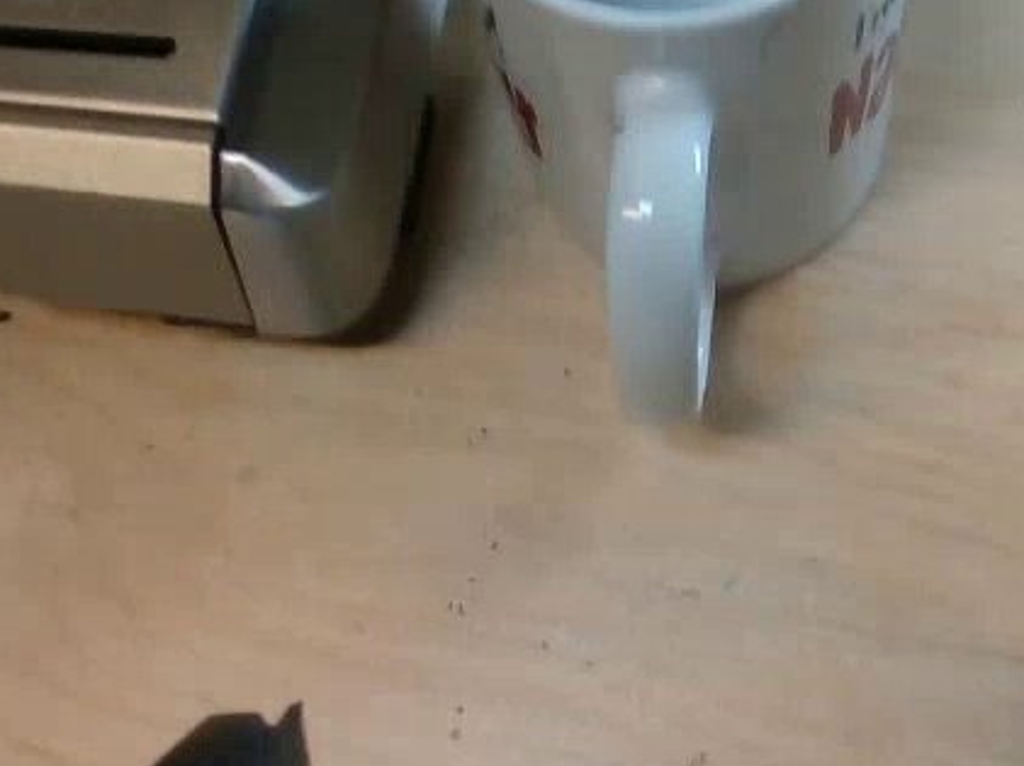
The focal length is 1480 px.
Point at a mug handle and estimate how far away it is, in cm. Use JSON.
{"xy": [660, 256], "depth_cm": 24.0}
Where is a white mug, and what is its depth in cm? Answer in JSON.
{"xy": [677, 37], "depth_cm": 23.3}
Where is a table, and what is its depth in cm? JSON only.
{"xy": [555, 572], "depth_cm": 30.7}
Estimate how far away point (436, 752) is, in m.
0.30
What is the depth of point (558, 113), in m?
0.27
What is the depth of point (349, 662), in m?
0.30
